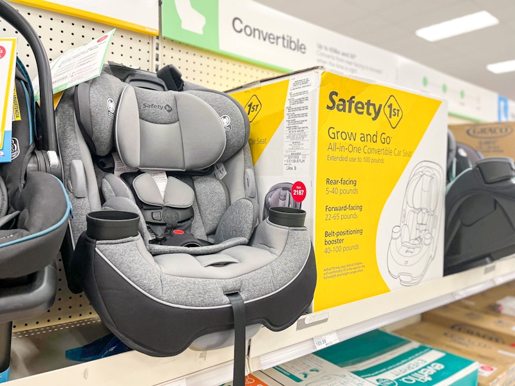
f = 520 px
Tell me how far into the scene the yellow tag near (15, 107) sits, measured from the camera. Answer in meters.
~1.099 m

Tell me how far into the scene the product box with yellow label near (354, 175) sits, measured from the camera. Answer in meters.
~1.390 m

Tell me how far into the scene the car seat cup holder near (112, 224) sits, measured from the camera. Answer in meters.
~0.971 m

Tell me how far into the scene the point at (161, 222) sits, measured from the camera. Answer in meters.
~1.303 m

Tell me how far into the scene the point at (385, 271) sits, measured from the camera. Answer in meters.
~1.502 m

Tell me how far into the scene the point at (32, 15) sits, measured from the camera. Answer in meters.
~1.386 m

